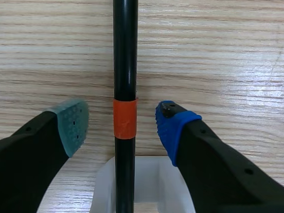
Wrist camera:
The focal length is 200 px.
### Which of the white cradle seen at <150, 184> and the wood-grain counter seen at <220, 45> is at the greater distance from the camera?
white cradle

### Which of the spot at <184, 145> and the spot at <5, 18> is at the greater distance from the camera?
spot at <5, 18>

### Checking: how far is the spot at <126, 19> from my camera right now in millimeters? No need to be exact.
92

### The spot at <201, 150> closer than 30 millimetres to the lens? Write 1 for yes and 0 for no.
0

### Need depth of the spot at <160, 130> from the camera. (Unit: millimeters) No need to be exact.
99

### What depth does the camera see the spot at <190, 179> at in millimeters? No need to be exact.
77

